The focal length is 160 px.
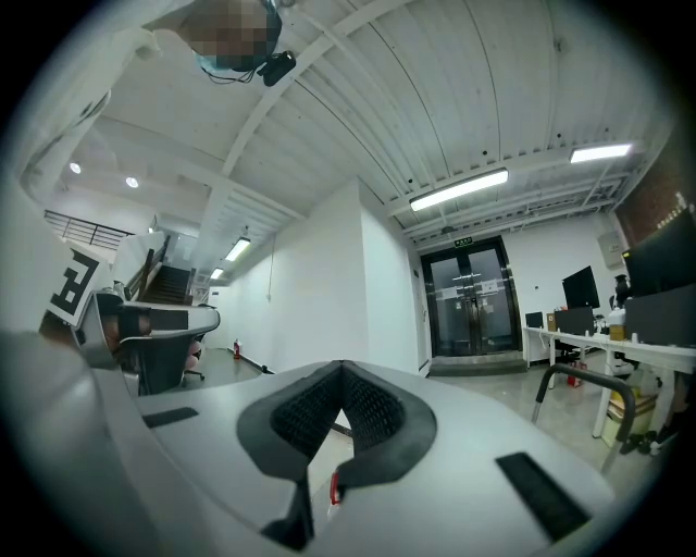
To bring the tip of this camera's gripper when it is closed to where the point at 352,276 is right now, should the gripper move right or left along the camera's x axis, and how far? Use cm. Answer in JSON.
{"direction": "right", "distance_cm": 7.2}

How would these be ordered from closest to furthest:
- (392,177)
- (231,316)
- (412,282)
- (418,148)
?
(418,148), (392,177), (412,282), (231,316)

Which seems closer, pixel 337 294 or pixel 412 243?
pixel 337 294

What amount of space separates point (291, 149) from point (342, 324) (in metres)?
1.871

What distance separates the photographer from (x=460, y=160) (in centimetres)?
145.5

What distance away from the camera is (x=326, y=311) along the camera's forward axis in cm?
167.6

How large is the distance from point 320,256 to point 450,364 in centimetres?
317.7

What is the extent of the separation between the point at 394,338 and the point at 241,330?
10.442 ft

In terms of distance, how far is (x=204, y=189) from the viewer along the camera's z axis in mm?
1697

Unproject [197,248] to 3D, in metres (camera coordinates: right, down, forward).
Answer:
(-3.089, -0.680, 2.701)

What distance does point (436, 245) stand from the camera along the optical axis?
3020mm

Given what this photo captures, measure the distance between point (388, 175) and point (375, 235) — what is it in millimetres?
818

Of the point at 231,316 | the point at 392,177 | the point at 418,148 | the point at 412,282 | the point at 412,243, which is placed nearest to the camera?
the point at 418,148

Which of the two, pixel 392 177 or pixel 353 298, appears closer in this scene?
pixel 353 298

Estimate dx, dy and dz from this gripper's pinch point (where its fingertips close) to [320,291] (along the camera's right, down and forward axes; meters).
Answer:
(-0.278, 0.055, 1.692)

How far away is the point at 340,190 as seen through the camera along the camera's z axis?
75.43 inches

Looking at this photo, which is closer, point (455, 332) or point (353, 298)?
point (353, 298)

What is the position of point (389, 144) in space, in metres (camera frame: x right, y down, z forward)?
(0.456, -1.429, 1.393)

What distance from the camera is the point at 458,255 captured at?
10.352 feet

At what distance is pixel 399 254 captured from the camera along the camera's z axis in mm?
2366

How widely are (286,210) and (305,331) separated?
62.52 inches

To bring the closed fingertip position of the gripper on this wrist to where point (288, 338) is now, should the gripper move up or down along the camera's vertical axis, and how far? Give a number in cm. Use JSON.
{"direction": "down", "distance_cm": 69.7}

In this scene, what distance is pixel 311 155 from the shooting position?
4.919ft

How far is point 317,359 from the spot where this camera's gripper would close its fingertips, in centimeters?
175.5

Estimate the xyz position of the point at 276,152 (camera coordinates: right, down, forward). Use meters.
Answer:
(-0.737, -1.369, 1.415)

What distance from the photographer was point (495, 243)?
267.1 centimetres

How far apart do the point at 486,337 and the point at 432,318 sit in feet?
3.883
